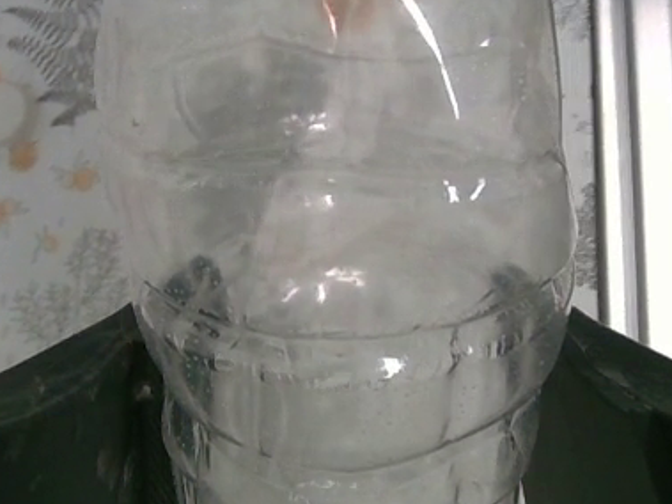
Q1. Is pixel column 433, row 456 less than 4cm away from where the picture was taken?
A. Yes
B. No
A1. B

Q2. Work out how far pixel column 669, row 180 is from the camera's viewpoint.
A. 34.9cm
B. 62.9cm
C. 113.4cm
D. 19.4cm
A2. A

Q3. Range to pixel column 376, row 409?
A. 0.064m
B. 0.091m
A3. A

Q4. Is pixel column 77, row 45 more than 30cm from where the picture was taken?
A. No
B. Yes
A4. B

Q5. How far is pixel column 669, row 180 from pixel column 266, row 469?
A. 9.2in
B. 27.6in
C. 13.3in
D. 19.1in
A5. C

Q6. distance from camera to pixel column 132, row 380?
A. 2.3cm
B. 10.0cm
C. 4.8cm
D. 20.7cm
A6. B

